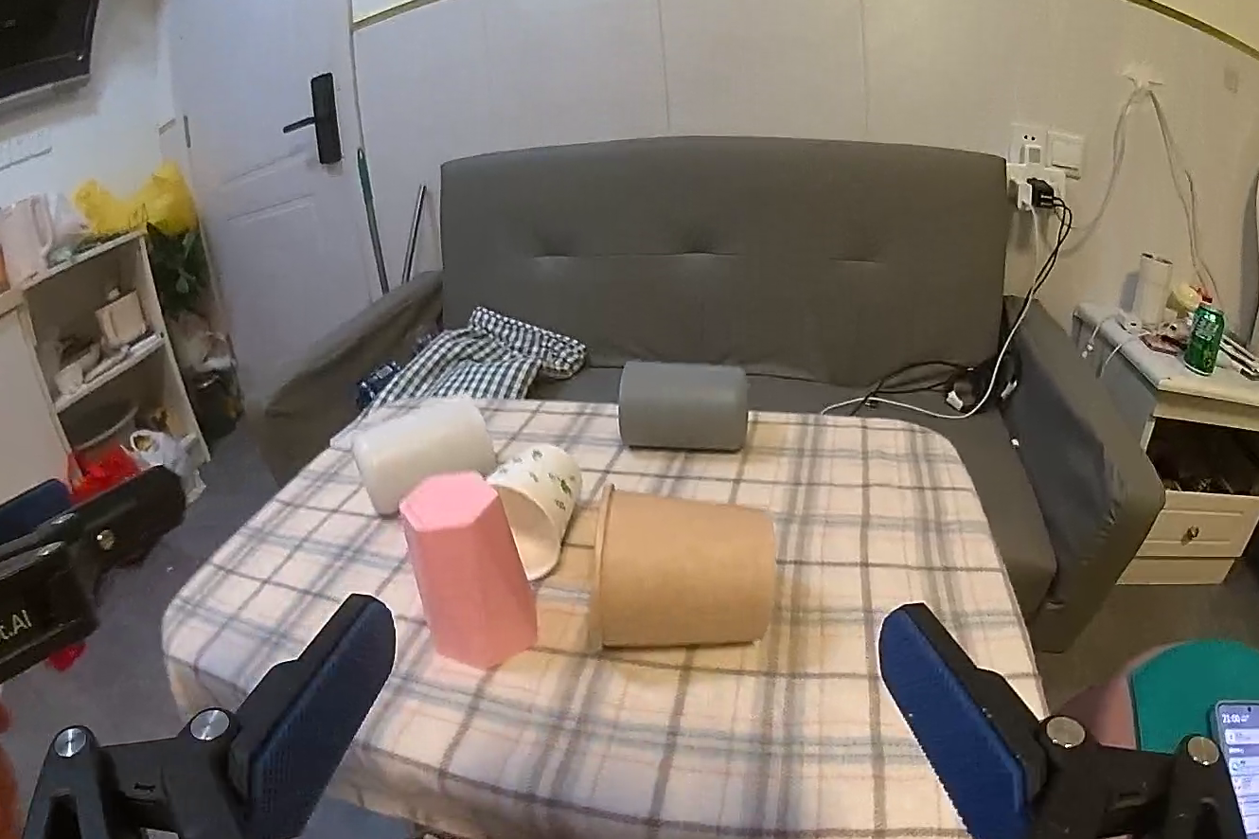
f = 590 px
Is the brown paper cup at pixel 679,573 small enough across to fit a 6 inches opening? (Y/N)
Y
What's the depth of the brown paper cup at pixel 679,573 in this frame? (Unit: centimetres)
Approximately 27.0 centimetres
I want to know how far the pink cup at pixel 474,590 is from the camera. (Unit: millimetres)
Approximately 278 millimetres
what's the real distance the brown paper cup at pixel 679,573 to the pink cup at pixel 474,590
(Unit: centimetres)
Approximately 10.3 centimetres
